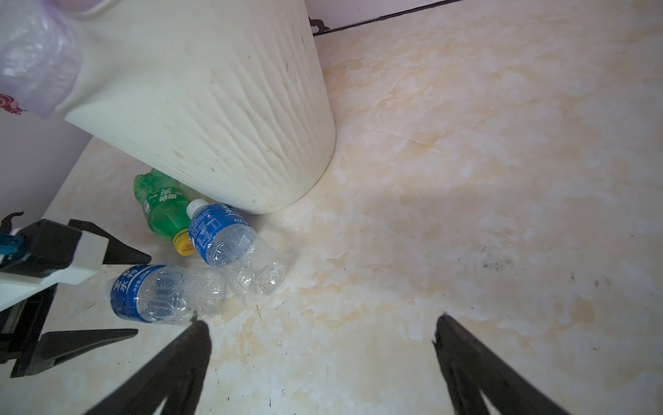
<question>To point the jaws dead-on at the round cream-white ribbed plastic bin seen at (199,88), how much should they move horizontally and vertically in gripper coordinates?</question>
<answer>8.0 centimetres left, 7.8 centimetres up</answer>
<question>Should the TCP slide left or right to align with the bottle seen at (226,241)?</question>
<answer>left</answer>
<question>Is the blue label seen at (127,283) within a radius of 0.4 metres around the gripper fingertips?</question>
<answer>yes</answer>
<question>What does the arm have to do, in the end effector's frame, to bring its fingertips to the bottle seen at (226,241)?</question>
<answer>10.2 centimetres left, 6.7 centimetres down, 14.7 centimetres forward</answer>
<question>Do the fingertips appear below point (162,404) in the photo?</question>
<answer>no</answer>
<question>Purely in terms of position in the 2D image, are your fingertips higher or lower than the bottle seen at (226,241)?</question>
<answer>lower</answer>
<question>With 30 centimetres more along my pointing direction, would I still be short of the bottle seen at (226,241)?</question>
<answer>no</answer>
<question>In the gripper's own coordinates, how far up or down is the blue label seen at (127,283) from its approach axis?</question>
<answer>12.2 centimetres down</answer>
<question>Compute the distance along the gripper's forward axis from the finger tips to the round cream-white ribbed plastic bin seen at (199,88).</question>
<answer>11.0 centimetres</answer>
